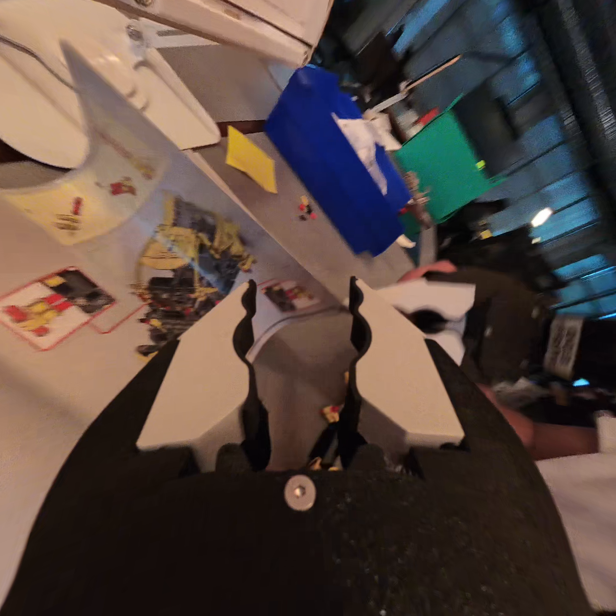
### i need the depth for the spot at x=479, y=478
[1] 2.9 cm
[2] 1.5 cm
[3] 5.6 cm
[3] 5.6 cm

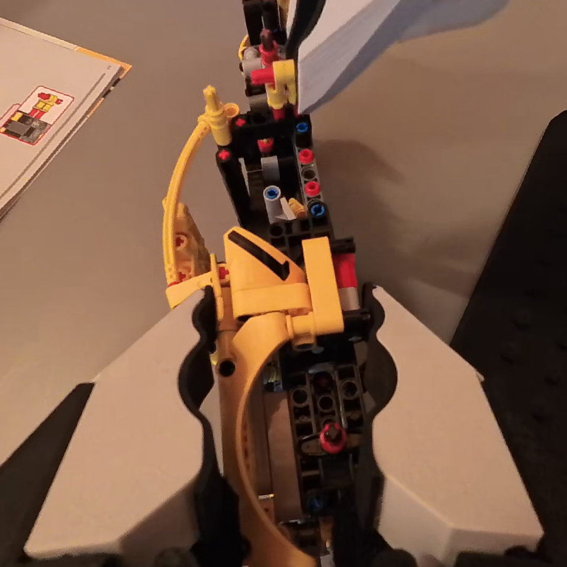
### i need the depth for the spot at x=495, y=520
[1] 13.1 cm
[2] 62.2 cm
[3] 6.0 cm
[4] 28.6 cm
[3] 6.0 cm

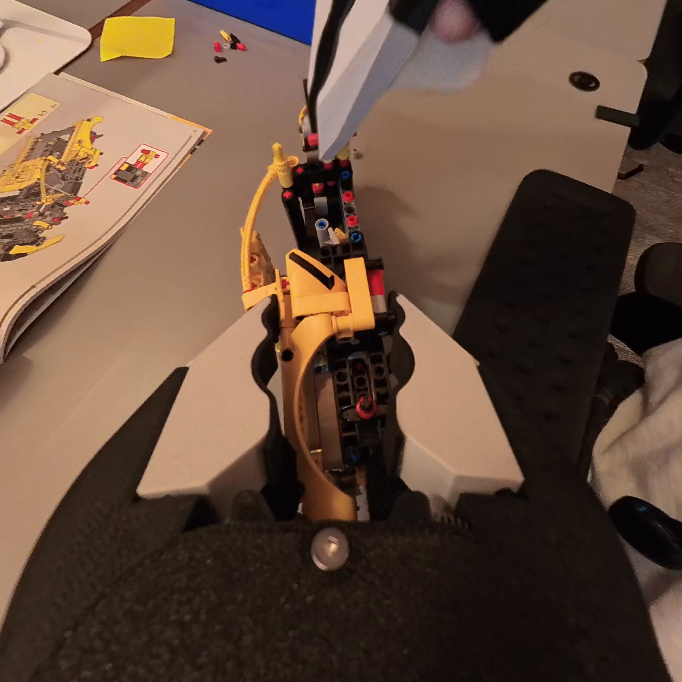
### i need the depth for the spot at x=458, y=167
[1] 20.2 cm
[2] 30.6 cm
[2] 30.6 cm

